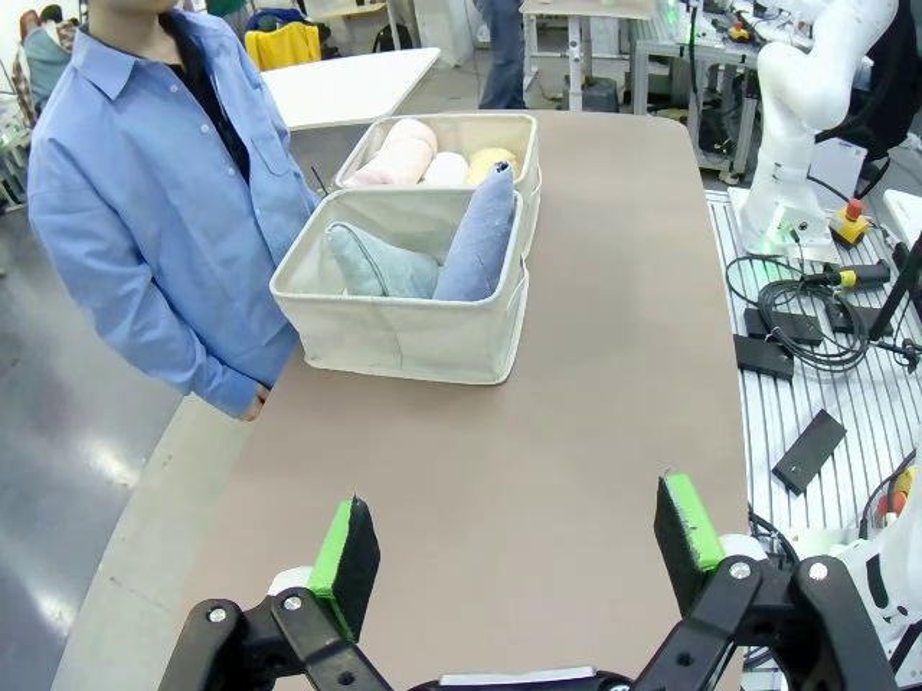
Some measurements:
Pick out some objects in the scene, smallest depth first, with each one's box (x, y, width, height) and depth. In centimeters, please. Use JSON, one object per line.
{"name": "white fabric storage bin", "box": [271, 187, 258, 197], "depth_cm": 58.0}
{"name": "light teal folded towel", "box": [326, 222, 113, 77], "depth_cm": 69.0}
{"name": "pink rolled towel", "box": [343, 118, 95, 69], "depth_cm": 78.6}
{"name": "white rolled towel", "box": [421, 151, 49, 35], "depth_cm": 82.0}
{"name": "white fabric storage bin", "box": [334, 112, 208, 144], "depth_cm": 83.8}
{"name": "yellow rolled towel", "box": [467, 148, 53, 38], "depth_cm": 85.0}
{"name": "white table", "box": [262, 48, 177, 83], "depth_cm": 137.9}

